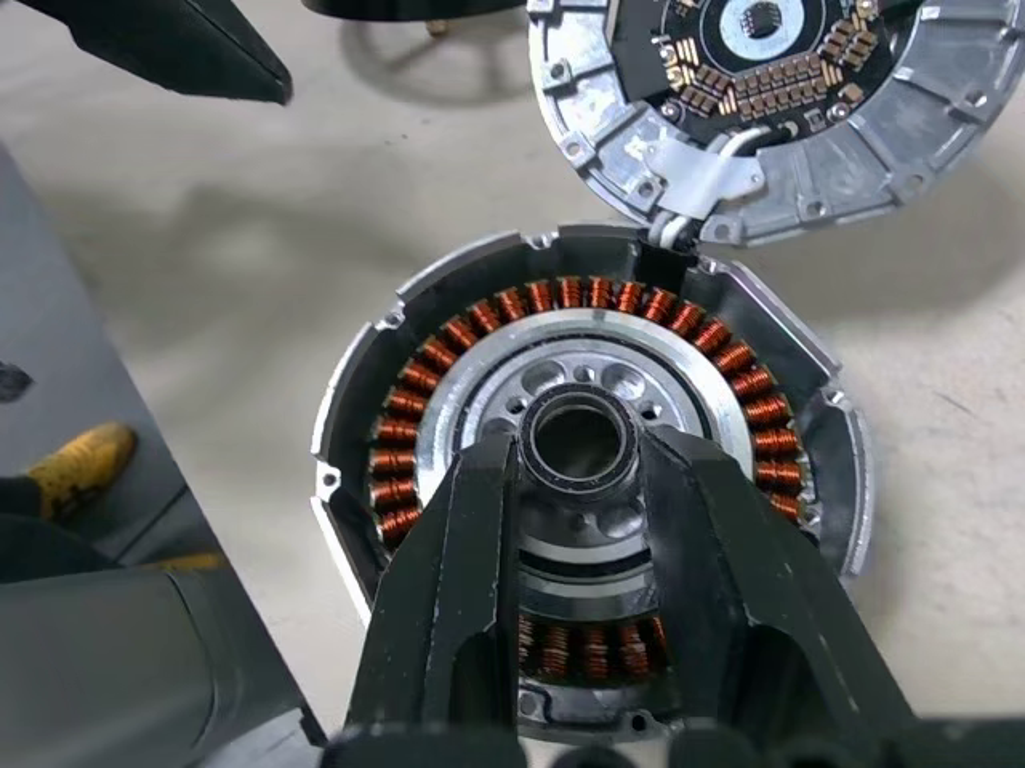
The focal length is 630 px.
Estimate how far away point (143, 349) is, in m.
0.159
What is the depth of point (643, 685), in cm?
9.2
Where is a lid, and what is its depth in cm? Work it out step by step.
Position in the image: (727, 120)
Opposite edges: (546, 123), (990, 123)
Size in pixels = 990 − 546 = 444 px
True size ≈ 8.0 cm
Depth = focal length × true size ÷ size in pixels = 630 × 8.0 ÷ 444 = 11.4 cm
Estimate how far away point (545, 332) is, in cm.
12.1
